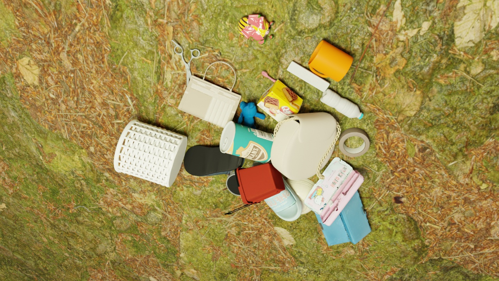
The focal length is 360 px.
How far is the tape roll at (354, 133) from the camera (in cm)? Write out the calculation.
Opposite edges: (338, 142), (369, 142)
Physical size parallel to the image plane: about 10.0 cm
Size in the image = 369 - 338 = 31 px
Distance = focal length * physical size / size in the image = 360 * 10.0 / 31 = 116.1 cm
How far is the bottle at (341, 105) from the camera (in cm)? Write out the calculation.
Opposite edges: (322, 93), (362, 116)
Physical size parallel to the image plane: about 13.8 cm
Size in the image = sqrt((362 - 322)^2 + (116 - 93)^2) = 46 px
Distance = focal length * physical size / size in the image = 360 * 13.8 / 46 = 108.0 cm
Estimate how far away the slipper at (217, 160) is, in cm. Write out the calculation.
Opposite edges: (183, 160), (243, 160)
Physical size parallel to the image plane: about 21.0 cm
Size in the image = 243 - 183 = 60 px
Distance = focal length * physical size / size in the image = 360 * 21.0 / 60 = 126.0 cm
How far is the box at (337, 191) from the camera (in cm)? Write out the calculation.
Opposite edges: (350, 165), (315, 212)
Physical size parallel to the image plane: about 19.3 cm
Size in the image = sqrt((350 - 315)^2 + (212 - 165)^2) = 59 px
Distance = focal length * physical size / size in the image = 360 * 19.3 / 59 = 117.8 cm
